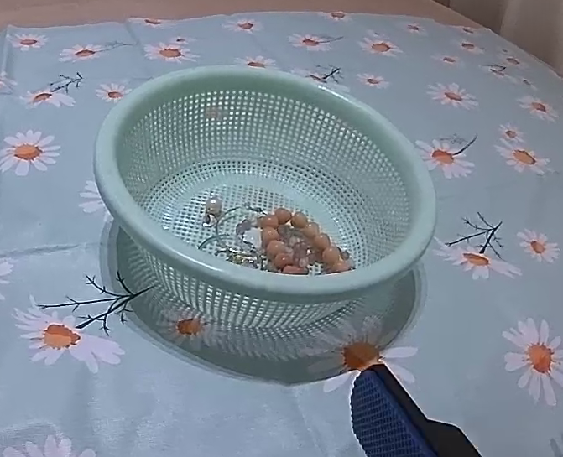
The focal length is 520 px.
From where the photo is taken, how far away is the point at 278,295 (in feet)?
0.775

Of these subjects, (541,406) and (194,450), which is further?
(541,406)

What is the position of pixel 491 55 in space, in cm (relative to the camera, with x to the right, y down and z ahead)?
(36.7, -27.8, 78.7)

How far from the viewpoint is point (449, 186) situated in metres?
0.448

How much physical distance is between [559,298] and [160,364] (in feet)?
0.982

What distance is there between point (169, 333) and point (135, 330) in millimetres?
19

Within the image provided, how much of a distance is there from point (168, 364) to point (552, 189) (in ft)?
1.342

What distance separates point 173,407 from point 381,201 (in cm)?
19.9

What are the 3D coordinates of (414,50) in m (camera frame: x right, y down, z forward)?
(0.204, -0.250, 0.704)

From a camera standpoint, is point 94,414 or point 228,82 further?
point 228,82

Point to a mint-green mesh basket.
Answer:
(412, 191)

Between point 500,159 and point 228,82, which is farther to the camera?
point 500,159

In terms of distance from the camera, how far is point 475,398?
0.281m

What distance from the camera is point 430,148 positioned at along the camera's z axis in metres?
0.491

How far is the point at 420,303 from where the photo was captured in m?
0.336

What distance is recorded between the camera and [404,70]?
0.637 metres

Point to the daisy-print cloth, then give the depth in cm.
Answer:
(18, 199), 34.2 cm

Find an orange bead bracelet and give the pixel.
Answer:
(303,243)

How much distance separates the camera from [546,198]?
0.459 meters

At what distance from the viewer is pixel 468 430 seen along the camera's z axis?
0.870ft
